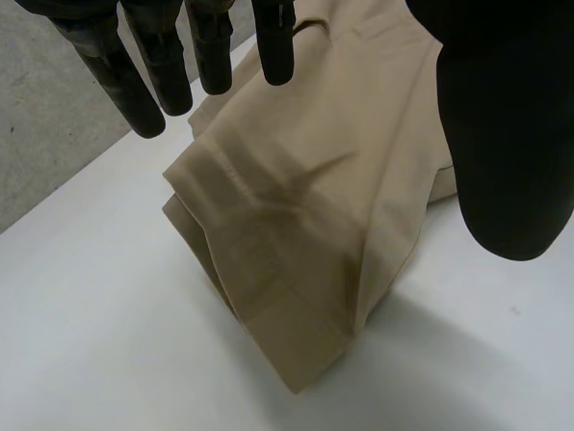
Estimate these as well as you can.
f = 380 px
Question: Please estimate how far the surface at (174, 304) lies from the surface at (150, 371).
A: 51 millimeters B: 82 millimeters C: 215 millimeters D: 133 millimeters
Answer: A

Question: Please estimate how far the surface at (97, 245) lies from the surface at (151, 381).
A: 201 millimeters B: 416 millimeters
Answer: A

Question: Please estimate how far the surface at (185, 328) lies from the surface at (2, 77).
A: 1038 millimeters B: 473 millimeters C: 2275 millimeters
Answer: B

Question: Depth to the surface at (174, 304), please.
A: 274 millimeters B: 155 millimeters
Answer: A

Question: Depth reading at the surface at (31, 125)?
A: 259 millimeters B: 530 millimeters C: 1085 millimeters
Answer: B

